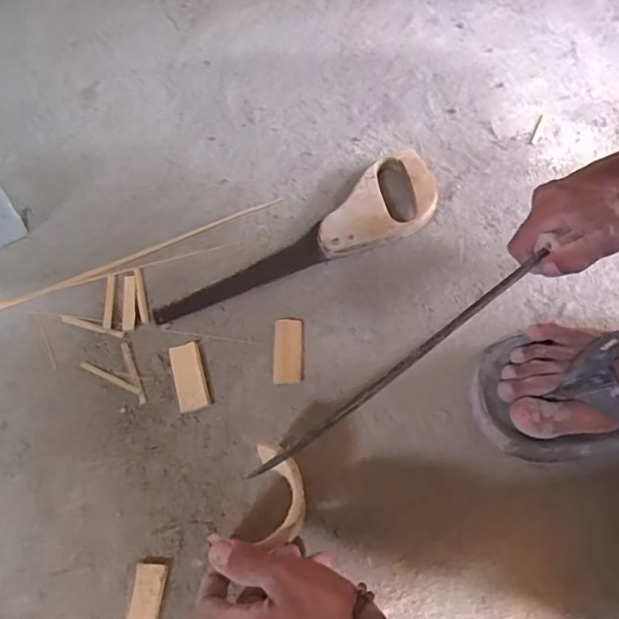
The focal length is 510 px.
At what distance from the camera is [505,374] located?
1.454 ft

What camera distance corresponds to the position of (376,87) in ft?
2.162

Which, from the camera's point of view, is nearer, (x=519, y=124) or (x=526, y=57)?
(x=519, y=124)

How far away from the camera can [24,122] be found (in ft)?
1.980

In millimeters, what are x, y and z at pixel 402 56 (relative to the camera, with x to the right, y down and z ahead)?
(126, -342, 688)

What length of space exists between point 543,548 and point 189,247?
0.420 meters

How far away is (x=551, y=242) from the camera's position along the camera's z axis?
0.420 meters

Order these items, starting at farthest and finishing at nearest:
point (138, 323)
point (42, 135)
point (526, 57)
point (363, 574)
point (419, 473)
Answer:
point (526, 57) → point (42, 135) → point (138, 323) → point (419, 473) → point (363, 574)

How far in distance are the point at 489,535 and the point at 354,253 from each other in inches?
11.06

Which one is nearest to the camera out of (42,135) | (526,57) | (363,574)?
(363,574)

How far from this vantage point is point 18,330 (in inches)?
18.89

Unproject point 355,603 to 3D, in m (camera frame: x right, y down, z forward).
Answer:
(0.025, 0.162, 0.280)

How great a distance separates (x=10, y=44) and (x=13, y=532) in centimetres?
62.4

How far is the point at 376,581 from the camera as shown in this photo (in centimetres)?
38.3

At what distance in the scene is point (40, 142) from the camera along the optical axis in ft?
1.941

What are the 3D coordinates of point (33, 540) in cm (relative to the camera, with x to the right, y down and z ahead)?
(-21.3, 17.9, 39.3)

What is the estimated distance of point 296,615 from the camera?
0.925 ft

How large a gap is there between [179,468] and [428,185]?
0.375 metres

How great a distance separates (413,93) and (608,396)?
1.443 ft

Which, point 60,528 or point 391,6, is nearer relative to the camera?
point 60,528

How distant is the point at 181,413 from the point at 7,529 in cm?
15.5

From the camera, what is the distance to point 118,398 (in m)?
0.448
